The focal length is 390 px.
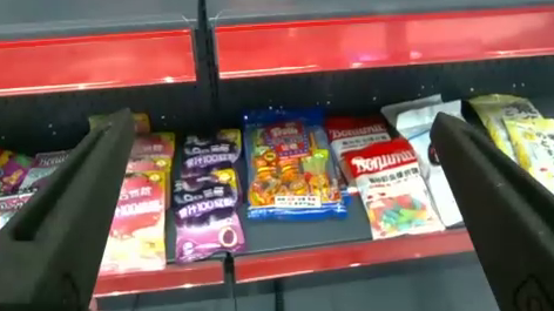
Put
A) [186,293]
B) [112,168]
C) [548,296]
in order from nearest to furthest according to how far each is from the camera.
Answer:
[548,296], [112,168], [186,293]

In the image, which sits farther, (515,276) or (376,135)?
(376,135)

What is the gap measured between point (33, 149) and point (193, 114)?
0.33 m

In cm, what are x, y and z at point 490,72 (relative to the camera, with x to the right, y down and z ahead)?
(45.1, -17.6, 81.0)

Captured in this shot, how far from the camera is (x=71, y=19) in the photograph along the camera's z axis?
0.27m

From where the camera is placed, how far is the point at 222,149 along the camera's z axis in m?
0.71

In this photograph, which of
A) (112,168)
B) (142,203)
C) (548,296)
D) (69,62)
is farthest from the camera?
(142,203)

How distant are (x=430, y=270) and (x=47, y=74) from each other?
1.02 meters

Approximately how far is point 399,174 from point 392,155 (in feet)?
0.12

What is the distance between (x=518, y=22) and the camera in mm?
304

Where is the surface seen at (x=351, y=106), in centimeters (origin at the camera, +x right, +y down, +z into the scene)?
(16.1, -10.4, 81.0)

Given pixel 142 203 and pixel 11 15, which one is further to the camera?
pixel 142 203

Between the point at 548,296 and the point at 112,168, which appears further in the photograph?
the point at 112,168

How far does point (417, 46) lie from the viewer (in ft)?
0.99

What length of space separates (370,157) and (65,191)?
0.63 meters

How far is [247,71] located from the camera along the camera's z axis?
0.29m

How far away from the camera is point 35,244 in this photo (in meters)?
0.08

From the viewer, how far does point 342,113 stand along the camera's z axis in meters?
0.82

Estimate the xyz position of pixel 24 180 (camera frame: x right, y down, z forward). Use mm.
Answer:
(-458, 45, 666)

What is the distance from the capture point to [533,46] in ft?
1.03

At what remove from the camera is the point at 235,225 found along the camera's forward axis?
0.61 meters

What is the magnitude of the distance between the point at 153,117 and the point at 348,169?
0.39 meters

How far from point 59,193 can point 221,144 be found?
2.058ft
